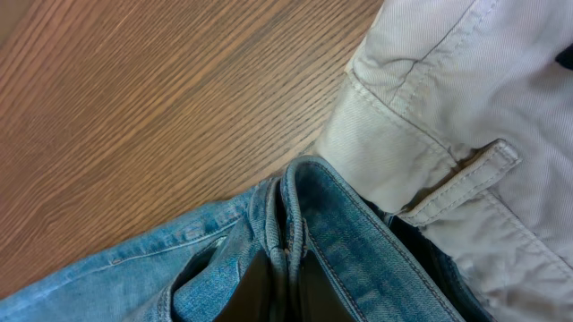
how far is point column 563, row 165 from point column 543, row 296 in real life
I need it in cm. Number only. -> 6.0
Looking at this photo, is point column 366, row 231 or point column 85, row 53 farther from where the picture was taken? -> point column 85, row 53
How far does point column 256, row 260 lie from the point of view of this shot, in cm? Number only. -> 8.2
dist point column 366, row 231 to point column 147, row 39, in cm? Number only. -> 21.4
